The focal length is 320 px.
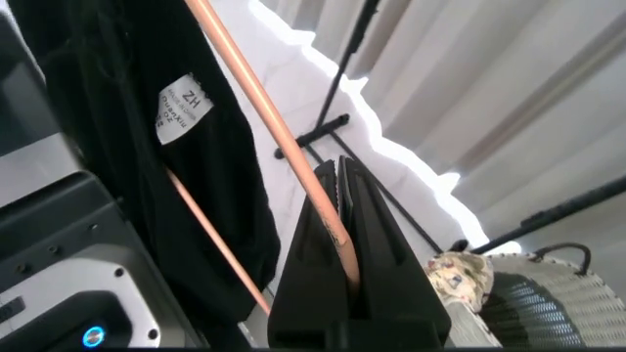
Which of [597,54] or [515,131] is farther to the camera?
[515,131]

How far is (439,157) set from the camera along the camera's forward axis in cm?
141.3

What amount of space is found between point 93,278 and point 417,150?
1.404m

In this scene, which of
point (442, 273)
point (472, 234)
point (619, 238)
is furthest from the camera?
point (472, 234)

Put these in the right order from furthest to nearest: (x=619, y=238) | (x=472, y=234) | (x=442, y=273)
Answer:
(x=472, y=234) → (x=619, y=238) → (x=442, y=273)

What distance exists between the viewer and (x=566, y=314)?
34.44 inches

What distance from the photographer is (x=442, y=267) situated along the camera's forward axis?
28.39 inches

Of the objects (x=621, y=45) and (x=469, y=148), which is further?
(x=469, y=148)

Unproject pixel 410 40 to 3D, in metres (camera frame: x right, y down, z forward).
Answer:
(0.409, -0.558, 1.283)

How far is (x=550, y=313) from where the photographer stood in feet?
2.991

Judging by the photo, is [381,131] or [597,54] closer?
[597,54]

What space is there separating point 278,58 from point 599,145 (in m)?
1.296

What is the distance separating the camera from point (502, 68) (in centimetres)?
105.3

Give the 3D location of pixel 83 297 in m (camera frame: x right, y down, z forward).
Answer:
(-0.194, 0.104, 0.265)

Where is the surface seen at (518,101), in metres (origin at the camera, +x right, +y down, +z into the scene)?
(0.706, -0.255, 1.053)

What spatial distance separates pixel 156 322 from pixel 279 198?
0.932 m

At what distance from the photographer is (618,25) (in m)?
0.805

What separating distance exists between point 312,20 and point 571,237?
57.77 inches

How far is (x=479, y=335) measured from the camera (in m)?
0.659

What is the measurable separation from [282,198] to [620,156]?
41.82 inches

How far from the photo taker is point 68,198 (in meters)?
0.296

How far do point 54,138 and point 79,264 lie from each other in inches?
4.96

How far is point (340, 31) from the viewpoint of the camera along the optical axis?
59.52 inches
